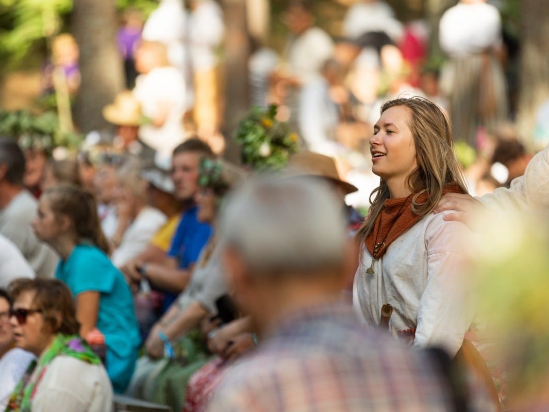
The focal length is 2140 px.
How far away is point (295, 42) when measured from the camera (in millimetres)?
30609

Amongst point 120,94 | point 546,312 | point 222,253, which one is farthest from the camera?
point 120,94

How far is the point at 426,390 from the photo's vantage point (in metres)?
4.46

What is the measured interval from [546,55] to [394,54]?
4.39 metres

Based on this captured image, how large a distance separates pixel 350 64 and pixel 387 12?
5005mm

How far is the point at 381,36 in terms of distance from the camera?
29.2 m

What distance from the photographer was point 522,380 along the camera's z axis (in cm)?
383

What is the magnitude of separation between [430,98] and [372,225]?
1658 cm

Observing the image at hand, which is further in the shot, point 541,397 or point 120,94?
point 120,94

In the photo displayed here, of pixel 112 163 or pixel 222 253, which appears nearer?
pixel 222 253

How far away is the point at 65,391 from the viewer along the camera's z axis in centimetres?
1117

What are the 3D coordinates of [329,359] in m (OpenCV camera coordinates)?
(0.11, 0.31, 4.36)

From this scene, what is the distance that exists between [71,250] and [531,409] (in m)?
9.63

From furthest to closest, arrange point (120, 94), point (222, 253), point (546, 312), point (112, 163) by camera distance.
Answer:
point (120, 94), point (112, 163), point (222, 253), point (546, 312)

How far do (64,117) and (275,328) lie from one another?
30.8m

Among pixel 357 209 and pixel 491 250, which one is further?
pixel 357 209

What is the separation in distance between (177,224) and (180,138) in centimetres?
871

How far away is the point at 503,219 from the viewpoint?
4.12 m

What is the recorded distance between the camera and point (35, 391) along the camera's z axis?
11246 mm

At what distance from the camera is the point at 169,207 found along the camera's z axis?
1685 centimetres

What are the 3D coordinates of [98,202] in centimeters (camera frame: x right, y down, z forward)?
(-163, -3, 1971)

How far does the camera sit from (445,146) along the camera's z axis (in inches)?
340

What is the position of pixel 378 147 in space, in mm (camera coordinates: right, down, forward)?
(417, -233, 8561)
